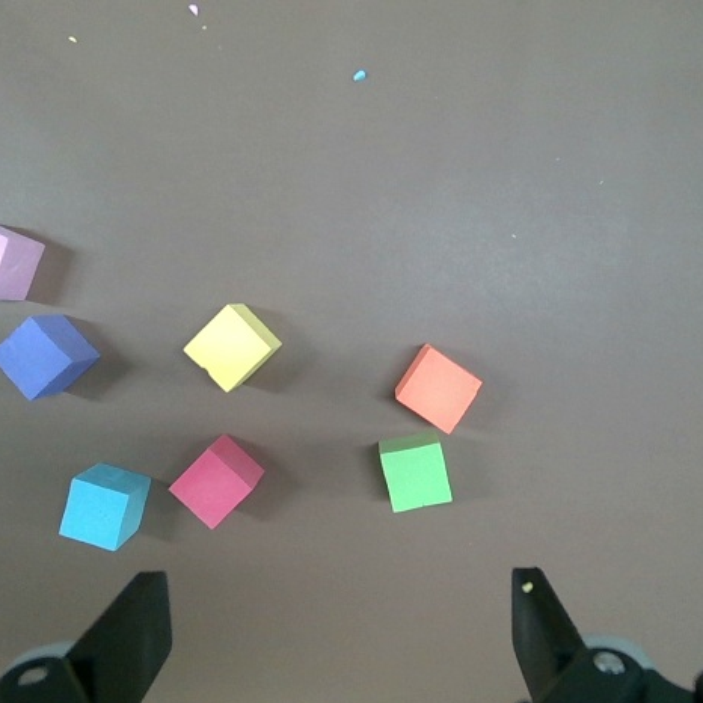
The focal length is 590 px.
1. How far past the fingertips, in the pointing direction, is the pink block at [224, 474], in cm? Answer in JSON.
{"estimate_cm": 39.1}
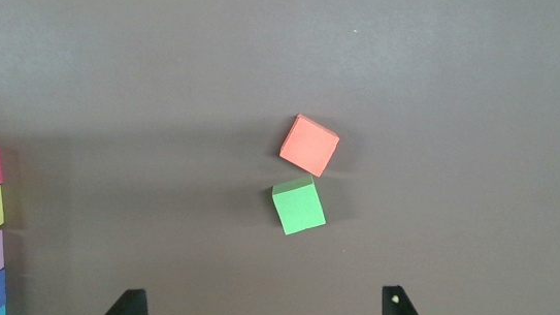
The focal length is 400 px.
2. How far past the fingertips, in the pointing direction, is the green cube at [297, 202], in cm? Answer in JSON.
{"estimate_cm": 37.5}
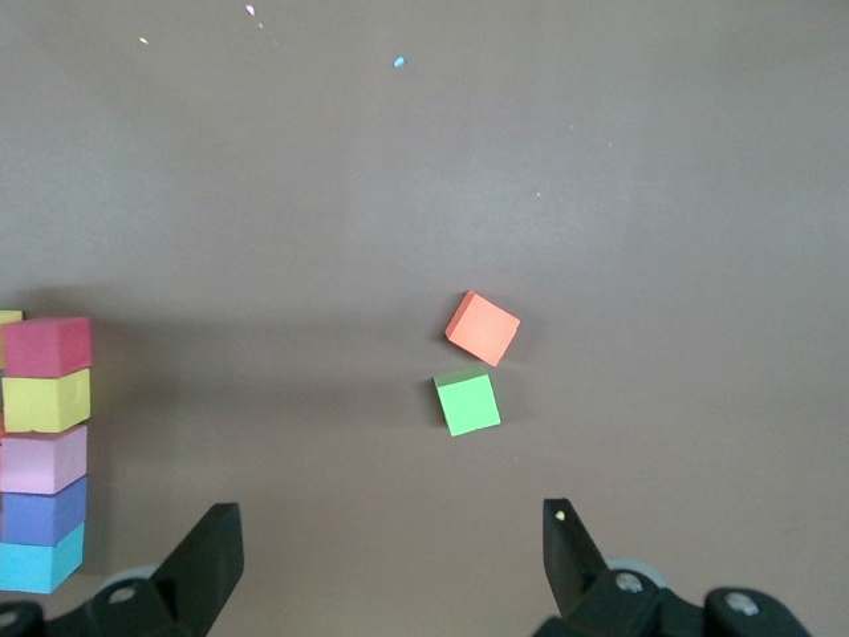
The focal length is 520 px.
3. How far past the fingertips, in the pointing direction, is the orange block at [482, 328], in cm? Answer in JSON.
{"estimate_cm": 40.6}
